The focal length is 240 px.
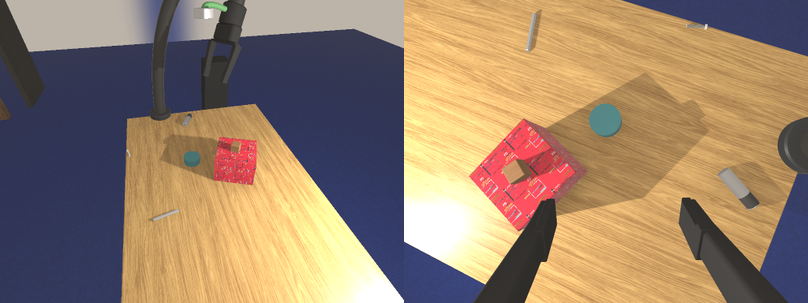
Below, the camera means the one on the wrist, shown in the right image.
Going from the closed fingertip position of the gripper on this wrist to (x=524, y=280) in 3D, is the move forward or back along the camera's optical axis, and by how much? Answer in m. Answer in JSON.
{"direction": "back", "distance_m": 0.053}

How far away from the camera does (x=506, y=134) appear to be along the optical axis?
0.445 m

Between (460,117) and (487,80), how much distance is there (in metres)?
0.089

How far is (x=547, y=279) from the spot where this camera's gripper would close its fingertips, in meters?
0.332

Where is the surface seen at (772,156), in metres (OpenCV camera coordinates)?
(0.271, 0.009, 0.386)

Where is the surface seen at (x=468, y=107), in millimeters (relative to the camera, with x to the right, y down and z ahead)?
(-267, -84, 458)

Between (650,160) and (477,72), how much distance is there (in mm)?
372

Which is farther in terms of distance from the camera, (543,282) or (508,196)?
(543,282)

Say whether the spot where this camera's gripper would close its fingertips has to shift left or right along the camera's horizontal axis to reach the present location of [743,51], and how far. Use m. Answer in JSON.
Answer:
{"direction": "right", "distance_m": 0.225}

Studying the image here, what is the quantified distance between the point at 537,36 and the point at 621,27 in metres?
0.160

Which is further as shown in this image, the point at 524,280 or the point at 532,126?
the point at 532,126

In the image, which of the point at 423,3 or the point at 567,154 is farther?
the point at 423,3

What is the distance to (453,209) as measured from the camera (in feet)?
1.466

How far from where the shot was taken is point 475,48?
0.466m

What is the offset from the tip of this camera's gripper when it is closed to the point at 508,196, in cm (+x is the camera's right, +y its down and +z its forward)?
(-14.9, 2.4, 18.1)

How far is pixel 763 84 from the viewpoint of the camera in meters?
0.395

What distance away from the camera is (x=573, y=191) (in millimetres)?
421

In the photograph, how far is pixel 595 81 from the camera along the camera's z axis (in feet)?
1.414

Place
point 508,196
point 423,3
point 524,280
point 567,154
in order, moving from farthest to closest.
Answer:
point 423,3 → point 567,154 → point 508,196 → point 524,280

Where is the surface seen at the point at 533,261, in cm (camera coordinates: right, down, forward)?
(-3.7, 5.6, 12.0)

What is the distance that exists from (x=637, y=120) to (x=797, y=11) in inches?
58.89

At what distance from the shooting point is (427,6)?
0.486 m

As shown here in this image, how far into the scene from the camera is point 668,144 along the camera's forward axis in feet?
1.336

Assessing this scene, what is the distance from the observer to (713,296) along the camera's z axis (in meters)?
0.381

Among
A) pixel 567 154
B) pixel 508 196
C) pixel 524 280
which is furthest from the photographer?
pixel 567 154

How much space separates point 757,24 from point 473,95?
4.949 ft

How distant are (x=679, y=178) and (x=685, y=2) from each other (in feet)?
4.483
